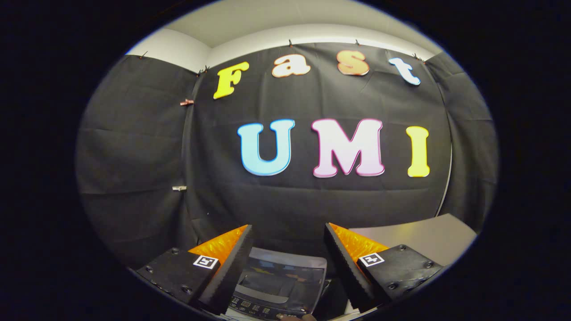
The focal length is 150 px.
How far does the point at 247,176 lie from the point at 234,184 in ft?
0.347

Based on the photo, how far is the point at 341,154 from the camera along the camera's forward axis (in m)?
0.652

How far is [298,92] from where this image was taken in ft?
2.281

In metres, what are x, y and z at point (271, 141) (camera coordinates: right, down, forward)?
(-0.093, -0.144, 0.730)

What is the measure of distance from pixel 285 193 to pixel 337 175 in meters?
0.274

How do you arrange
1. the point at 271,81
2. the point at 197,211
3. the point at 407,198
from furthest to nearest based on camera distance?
the point at 197,211
the point at 271,81
the point at 407,198

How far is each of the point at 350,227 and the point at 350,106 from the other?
0.701 meters

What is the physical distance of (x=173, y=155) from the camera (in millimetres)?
784

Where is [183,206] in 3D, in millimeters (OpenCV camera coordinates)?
(-773, 328, 813)

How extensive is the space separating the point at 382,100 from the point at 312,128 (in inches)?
16.99

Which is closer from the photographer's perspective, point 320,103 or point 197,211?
point 320,103

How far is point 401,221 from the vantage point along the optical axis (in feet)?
1.857

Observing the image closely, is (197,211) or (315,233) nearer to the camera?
(315,233)

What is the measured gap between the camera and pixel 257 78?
753 mm

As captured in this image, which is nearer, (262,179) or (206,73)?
(262,179)

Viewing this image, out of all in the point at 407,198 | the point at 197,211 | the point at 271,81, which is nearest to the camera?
the point at 407,198

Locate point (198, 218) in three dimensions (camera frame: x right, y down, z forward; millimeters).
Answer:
(-653, 426, 834)

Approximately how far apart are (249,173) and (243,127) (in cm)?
29.8

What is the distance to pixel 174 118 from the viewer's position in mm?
774

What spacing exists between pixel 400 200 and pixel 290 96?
0.859 metres

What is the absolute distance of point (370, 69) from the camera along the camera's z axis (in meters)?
0.581

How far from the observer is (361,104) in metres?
0.617

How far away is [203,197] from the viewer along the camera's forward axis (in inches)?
33.56
